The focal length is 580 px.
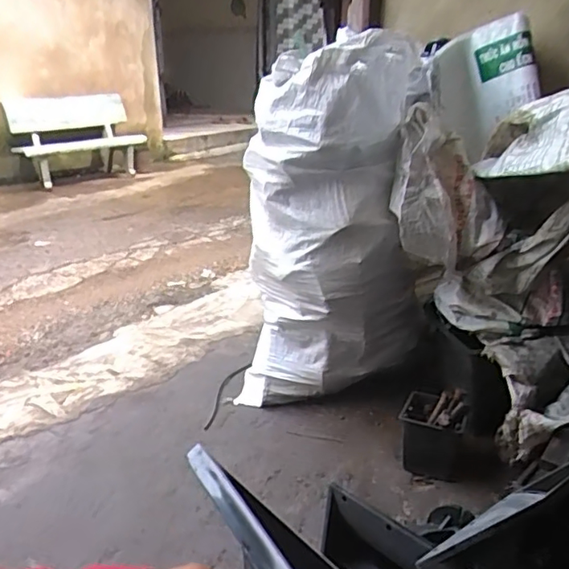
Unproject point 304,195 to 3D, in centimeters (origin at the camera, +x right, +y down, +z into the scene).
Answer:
(4.7, -20.3, 132.1)

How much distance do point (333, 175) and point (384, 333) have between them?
0.42 metres

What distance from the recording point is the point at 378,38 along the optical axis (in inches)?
48.60

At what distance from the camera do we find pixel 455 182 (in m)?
1.22

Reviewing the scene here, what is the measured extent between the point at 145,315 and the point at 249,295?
0.44 m

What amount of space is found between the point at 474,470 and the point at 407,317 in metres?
0.40

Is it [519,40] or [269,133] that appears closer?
[269,133]

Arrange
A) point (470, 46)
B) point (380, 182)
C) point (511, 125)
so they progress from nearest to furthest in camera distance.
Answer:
point (511, 125) < point (380, 182) < point (470, 46)

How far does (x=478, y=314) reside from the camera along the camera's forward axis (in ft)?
4.28

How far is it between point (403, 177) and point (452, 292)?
11.53 inches

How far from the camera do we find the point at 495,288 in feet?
4.16

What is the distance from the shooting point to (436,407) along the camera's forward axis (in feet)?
4.11

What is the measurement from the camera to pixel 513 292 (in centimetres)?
126.6

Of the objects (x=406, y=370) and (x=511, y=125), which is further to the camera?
(x=406, y=370)

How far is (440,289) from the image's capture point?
1.36m

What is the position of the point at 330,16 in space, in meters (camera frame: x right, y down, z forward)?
(0.215, -1.249, 2.695)

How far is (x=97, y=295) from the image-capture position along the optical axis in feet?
8.64

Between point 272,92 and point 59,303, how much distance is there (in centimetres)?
156.4

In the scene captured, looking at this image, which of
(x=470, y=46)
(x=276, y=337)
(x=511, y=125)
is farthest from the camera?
(x=470, y=46)

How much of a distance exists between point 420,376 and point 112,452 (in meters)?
0.80

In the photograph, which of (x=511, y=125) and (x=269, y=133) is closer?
(x=511, y=125)

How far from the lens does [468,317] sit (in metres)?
1.31

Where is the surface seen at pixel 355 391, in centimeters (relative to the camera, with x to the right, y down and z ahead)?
(18.8, 28.4, 153.2)
